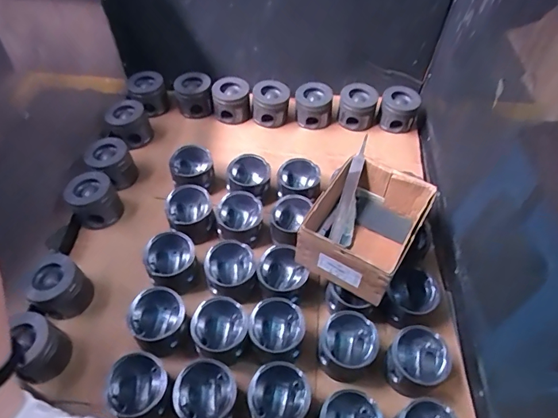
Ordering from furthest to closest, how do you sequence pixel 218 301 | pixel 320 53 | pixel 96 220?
pixel 320 53 → pixel 96 220 → pixel 218 301

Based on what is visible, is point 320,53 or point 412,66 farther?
point 320,53

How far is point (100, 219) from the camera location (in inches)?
31.26

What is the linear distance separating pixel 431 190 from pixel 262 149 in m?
0.427

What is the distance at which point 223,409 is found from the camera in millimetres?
577

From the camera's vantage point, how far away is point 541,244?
62.3 centimetres

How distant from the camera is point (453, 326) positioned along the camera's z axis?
2.328 ft

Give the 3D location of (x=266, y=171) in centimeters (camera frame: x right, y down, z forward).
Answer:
(-2.3, -7.2, 83.3)

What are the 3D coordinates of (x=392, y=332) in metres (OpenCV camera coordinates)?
(0.190, 0.207, 0.721)

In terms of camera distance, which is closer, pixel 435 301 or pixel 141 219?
pixel 435 301

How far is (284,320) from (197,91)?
1.907 feet

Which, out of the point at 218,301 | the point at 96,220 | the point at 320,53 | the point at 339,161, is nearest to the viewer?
the point at 218,301

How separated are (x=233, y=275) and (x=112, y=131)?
438 millimetres

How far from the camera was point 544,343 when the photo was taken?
0.631m

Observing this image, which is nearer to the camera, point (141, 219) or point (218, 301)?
point (218, 301)

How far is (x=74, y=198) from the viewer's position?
774mm

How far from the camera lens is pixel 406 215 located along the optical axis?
74.6 centimetres

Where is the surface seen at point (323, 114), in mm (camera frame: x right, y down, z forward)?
(102, -217, 985)

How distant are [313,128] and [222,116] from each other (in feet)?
0.697

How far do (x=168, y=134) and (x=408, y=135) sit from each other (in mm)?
551

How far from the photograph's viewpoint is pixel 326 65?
1175 millimetres

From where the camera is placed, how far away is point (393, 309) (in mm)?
675

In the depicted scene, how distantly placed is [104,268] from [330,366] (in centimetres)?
43.3
